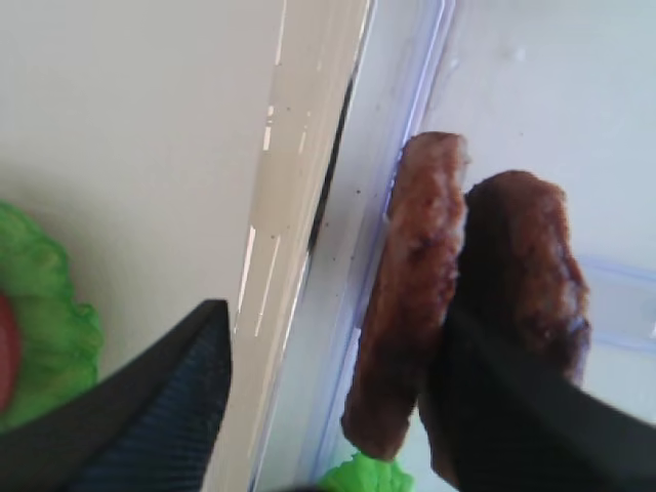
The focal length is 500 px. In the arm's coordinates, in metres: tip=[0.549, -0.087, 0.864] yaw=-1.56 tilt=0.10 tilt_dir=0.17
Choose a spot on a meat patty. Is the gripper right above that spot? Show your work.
Meat patty: at (417, 269)
Spot straight below the gripper: (331, 239)
Error right in the picture ≈ 0.018 m
Error up in the picture ≈ 0.022 m (as if seen from straight overhead; perspective puts the point's pixel below the landing spot)
Picture right, in the arm's axes = (cos(yaw), sin(yaw)) = (cos(-1.56), sin(-1.56)) = (0.011, -1.000)
Picture up, in the arm's axes = (-sin(yaw), cos(yaw)) = (1.000, 0.011)
Move = error right * picture right + error up * picture up = 0.018 * (0.011, -1.000) + 0.022 * (1.000, 0.011) = (0.022, -0.018) m
Goal = tip + move = (0.549, -0.087) + (0.022, -0.018) = (0.571, -0.105) m
Length of the move = sqrt(0.022^2 + (-0.018)^2) = 0.028 m
Lined up (within 0.02 m)? 0.028 >= 0.02, so no
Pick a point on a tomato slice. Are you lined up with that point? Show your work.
Tomato slice: at (10, 338)
Spot straight below the gripper: (331, 239)
Error right in the picture ≈ -0.111 m
Error up in the picture ≈ -0.028 m
Picture right, in the arm's axes = (cos(yaw), sin(yaw)) = (cos(-1.56), sin(-1.56)) = (0.011, -1.000)
Picture up, in the arm's axes = (-sin(yaw), cos(yaw)) = (1.000, 0.011)
Move = error right * picture right + error up * picture up = -0.111 * (0.011, -1.000) + (-0.028) * (1.000, 0.011) = (-0.029, 0.111) m
Goal = tip + move = (0.549, -0.087) + (-0.029, 0.111) = (0.520, 0.024) m
Length of the move = sqrt((-0.029)^2 + 0.111^2) = 0.115 m
Lined up (within 0.02 m)? 0.115 >= 0.02, so no
